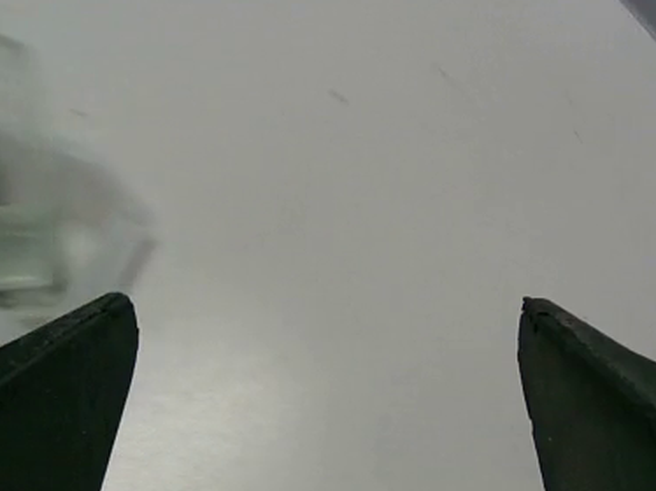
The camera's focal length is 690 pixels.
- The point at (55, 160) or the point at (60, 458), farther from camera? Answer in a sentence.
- Ranking the point at (55, 160) and the point at (60, 458) by depth, the farther comes out as the point at (55, 160).
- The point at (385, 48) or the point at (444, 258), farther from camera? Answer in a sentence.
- Ranking the point at (385, 48) and the point at (444, 258) by depth, the farther comes out as the point at (385, 48).
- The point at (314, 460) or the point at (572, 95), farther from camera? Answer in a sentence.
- Ranking the point at (314, 460) and the point at (572, 95) by depth, the farther comes out as the point at (572, 95).
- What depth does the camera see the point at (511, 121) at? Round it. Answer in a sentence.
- From where the picture was taken, the point at (511, 121) is about 63 centimetres away.
